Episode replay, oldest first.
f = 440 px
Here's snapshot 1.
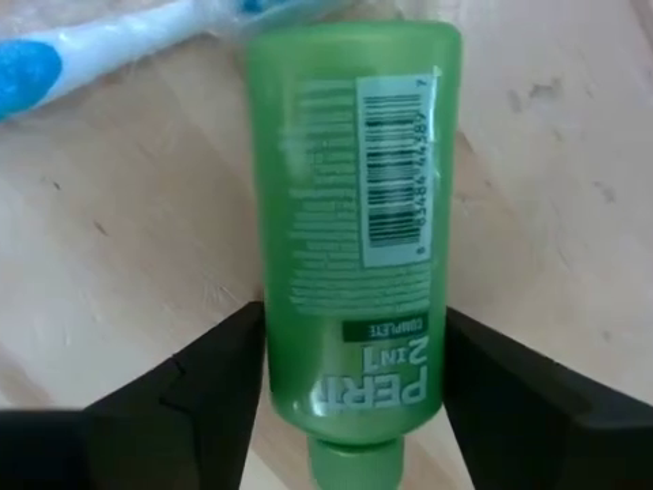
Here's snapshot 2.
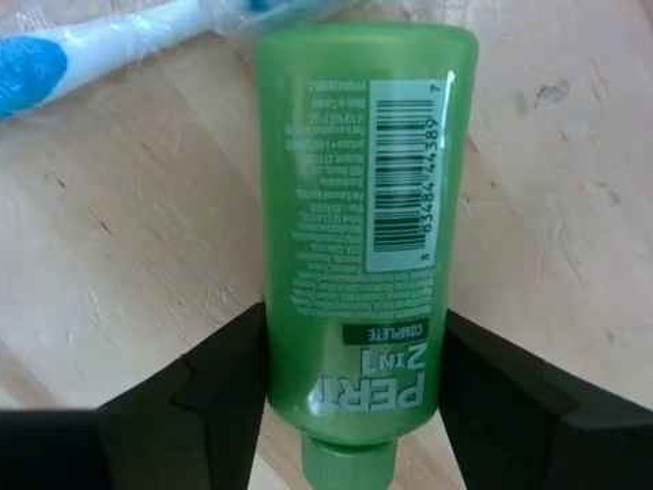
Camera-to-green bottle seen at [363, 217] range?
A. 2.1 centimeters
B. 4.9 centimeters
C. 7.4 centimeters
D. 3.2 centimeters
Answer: C
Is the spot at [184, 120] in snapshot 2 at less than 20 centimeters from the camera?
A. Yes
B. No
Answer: A
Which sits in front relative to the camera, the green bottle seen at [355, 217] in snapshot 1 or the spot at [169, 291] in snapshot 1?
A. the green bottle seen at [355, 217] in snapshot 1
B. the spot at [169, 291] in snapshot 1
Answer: A
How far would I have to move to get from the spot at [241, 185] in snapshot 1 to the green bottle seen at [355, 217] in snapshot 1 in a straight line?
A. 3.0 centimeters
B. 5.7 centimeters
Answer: A
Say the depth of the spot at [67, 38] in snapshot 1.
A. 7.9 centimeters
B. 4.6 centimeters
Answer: A
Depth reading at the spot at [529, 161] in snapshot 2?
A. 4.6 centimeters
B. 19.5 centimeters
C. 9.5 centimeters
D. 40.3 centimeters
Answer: C
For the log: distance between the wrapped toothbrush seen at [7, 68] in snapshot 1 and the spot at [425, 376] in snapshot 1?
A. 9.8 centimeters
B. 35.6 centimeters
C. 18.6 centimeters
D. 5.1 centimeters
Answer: A
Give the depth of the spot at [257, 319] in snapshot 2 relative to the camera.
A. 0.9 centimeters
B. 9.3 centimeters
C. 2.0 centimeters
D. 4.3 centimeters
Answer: B
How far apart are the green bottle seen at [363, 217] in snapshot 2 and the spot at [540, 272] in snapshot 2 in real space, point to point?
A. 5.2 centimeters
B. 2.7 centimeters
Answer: A
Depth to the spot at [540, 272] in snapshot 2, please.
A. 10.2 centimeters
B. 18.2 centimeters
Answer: A
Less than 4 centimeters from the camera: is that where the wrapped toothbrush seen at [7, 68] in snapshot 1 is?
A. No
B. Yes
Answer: A
